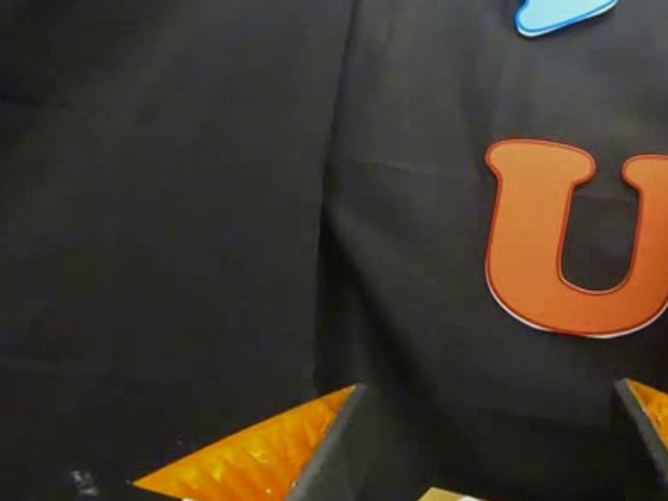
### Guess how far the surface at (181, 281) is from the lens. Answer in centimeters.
68.6 cm.

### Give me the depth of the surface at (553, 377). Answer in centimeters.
69.9 cm.

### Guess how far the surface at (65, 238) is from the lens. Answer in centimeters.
59.5 cm.

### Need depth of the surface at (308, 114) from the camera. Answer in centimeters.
75.1 cm.

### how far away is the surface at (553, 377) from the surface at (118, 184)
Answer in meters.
0.630 m.

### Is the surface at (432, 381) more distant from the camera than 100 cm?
No.

